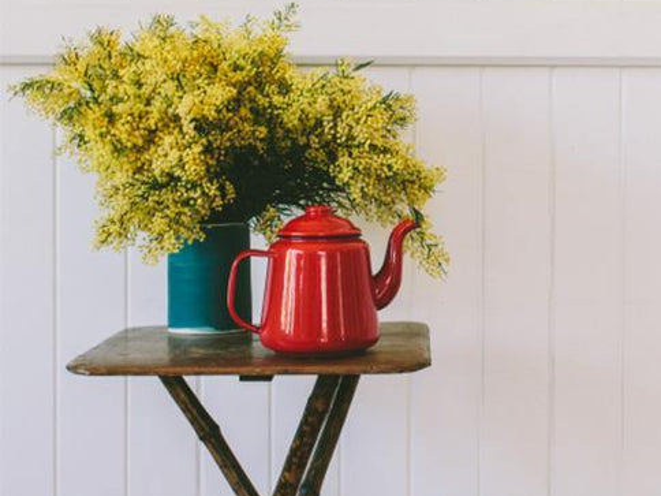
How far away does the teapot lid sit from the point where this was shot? Roughly 173 centimeters from the viewpoint.
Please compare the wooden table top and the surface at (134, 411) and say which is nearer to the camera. The closer one is the wooden table top.
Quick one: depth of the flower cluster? The camera is 174 centimeters from the flower cluster.
